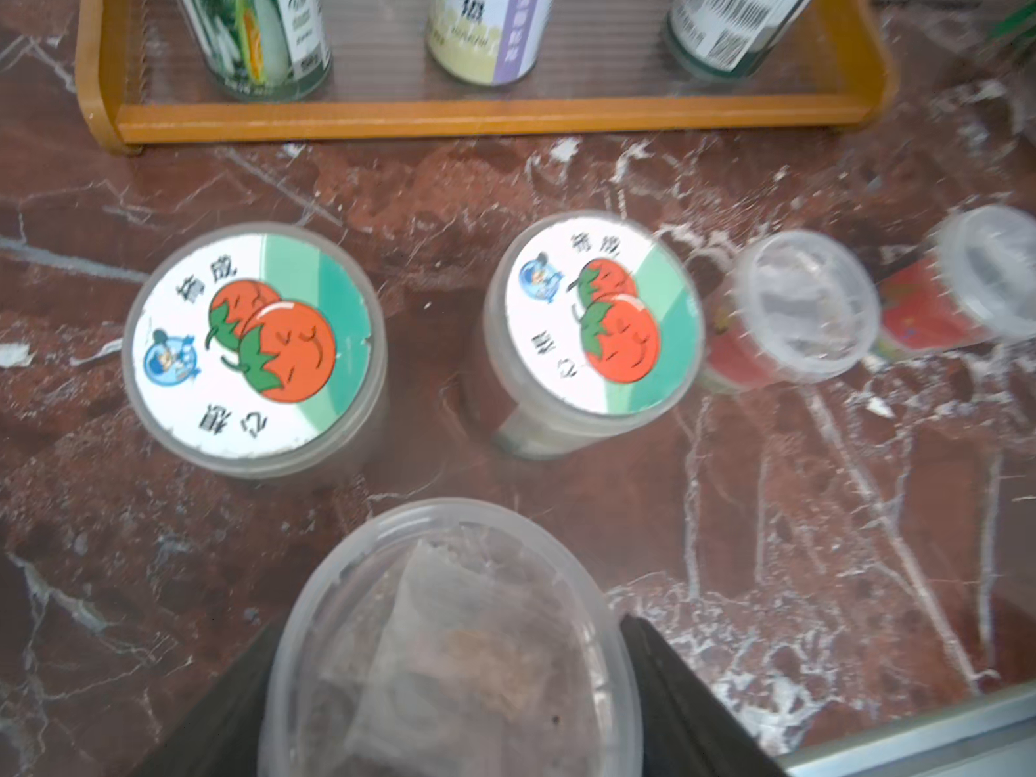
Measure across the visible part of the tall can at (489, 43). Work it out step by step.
True span ≈ 6.8 cm
Opposite edges: (427, 43), (540, 43)
Span in the image = 540 − 427 = 113 px
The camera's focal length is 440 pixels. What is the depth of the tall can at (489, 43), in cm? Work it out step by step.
Distance from the camera = focal length × true span ÷ span in the image = 440 × 6.8 ÷ 113 = 26.5 cm
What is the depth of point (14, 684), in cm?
18.5
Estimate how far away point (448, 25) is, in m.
0.252
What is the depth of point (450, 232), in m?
0.265
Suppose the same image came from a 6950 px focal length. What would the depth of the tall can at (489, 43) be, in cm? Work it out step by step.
Distance from the camera = focal length × true span ÷ span in the image = 6950 × 6.8 ÷ 113 = 418.2 cm
